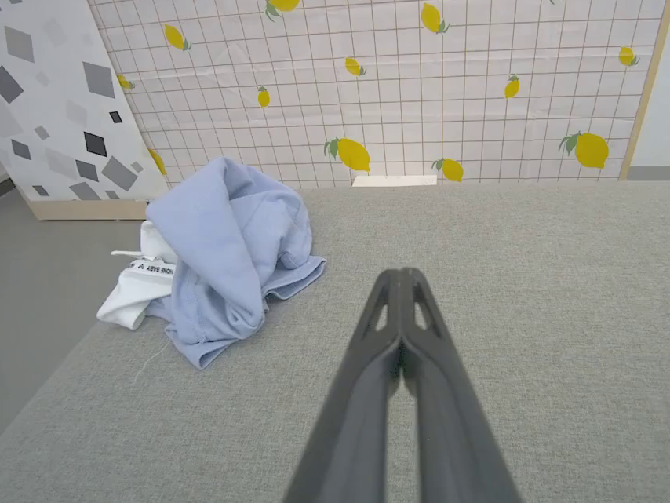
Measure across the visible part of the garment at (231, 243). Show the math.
Actual size ≈ 16.6 cm
Endpoints: (148, 312), (295, 191)
Apparent size = √((295 − 148)² + (312 − 191)²) = 190 px
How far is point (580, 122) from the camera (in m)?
0.89
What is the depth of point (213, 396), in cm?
25.9
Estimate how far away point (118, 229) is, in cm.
118.8
